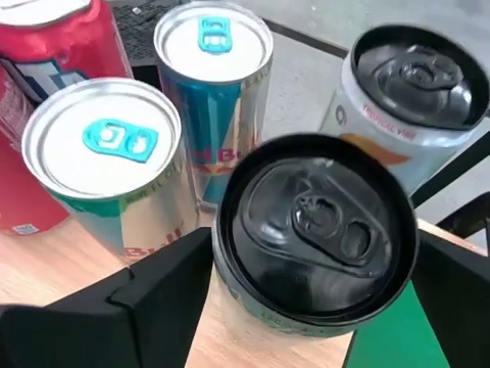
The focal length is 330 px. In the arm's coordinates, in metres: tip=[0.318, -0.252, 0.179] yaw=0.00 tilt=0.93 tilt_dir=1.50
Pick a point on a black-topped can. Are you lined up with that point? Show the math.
Black-topped can: at (314, 240)
Where the gripper would land if it went straight down: (311, 241)
Gap right in the picture ~ -0.003 m
Gap up in the picture ~ -0.007 m
Picture right, in the arm's axes = (cos(yaw), sin(yaw)) = (cos(0.00), sin(0.00)) = (1.000, 0.000)
Picture up, in the arm's axes = (-sin(yaw), cos(yaw)) = (0.000, 1.000)
Move = gap right * picture right + gap up * picture up = -0.003 * (1.000, 0.000) + (-0.007) * (0.000, 1.000) = (-0.003, -0.007) m
Target = tip + move = (0.318, -0.252) + (-0.003, -0.007) = (0.315, -0.259) m
Distance to move = sqrt((-0.003)**2 + (-0.007)**2) = 0.008 m
Lined up (within 0.02 m)? 0.008 < 0.02, so yes
